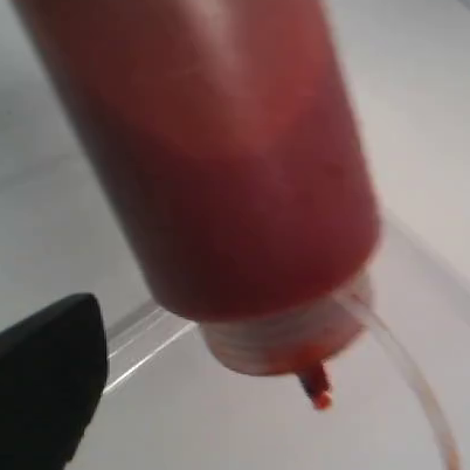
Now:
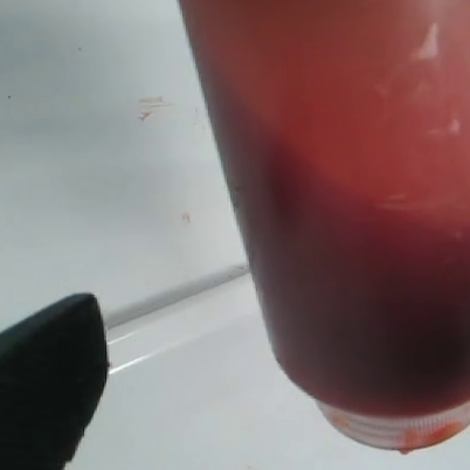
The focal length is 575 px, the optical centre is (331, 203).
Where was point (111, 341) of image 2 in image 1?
[158, 369]
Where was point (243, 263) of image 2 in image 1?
hidden
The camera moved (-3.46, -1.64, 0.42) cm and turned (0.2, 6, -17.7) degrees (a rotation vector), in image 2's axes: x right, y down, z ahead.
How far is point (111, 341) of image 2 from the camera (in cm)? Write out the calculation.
In image 1: (158, 369)
Lens distortion: small
Without the rotation = (158, 369) rotated by (-0.2, -6, 17.7) degrees = (45, 306)
Parallax in x = 45 − 111 = -66 px
Pixels from centre = 45 − 331 = -286 px
Depth = (focal length × move right − pixels from centre × move ahead) / parallax = (575 × (-3.46) − (-286) × 0.42) / (-66) = (-1989.5 − (-120.12)) / (-66) = -1869.38 / (-66) = 28.3 cm
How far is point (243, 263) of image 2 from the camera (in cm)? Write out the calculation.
In image 1: hidden, so can't triangulate
Depth ≈ 32.8 cm
